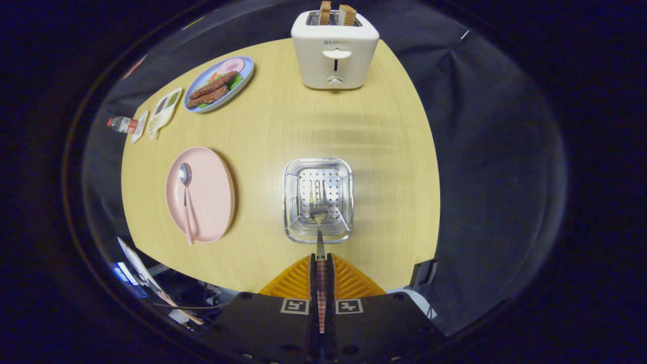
d(the surface at (252,240), the surface at (288,241)) = 7.1 centimeters
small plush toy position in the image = not visible
pink plate pixel = (213,191)
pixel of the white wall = white wall not found
sensor-to-surface at (248,230) distance = 27.1 centimeters
